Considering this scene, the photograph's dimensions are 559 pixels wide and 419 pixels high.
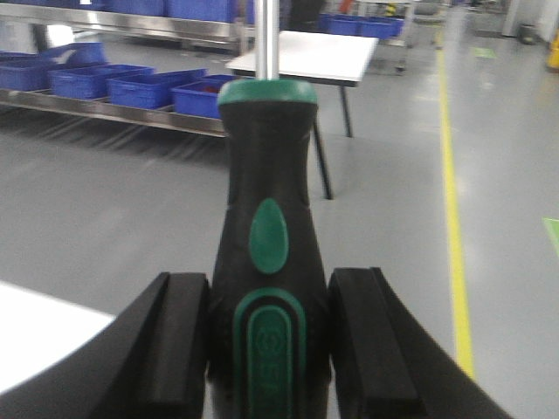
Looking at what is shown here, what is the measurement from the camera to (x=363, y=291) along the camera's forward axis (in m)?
0.100

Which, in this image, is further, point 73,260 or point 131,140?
point 131,140

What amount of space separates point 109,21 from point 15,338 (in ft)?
6.902

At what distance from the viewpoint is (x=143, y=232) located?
2.077m

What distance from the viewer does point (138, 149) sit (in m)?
2.908

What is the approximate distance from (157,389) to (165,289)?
0.029 m

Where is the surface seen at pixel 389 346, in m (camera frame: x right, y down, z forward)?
(0.023, 0.030, 0.082)

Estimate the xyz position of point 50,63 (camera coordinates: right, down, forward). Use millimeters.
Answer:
(-1609, -938, 3177)

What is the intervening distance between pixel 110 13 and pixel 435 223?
6.691 ft

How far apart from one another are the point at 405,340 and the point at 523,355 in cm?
174.8

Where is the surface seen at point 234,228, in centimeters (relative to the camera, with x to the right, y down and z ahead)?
(-0.9, 0.9, 10.6)

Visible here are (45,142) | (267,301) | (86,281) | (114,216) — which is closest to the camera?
(267,301)

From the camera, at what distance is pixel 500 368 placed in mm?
1457

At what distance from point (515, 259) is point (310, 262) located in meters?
2.206

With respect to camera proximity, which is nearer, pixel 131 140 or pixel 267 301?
pixel 267 301

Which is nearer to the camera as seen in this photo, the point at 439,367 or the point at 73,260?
the point at 439,367

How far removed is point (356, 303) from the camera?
3.78 inches

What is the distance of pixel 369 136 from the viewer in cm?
325.7

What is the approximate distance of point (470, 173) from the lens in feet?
9.067

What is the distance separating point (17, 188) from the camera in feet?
7.910

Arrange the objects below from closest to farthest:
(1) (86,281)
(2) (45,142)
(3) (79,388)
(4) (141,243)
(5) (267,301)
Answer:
1. (3) (79,388)
2. (5) (267,301)
3. (1) (86,281)
4. (4) (141,243)
5. (2) (45,142)

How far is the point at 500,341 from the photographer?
1.562 meters

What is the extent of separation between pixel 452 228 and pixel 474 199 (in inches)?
15.27
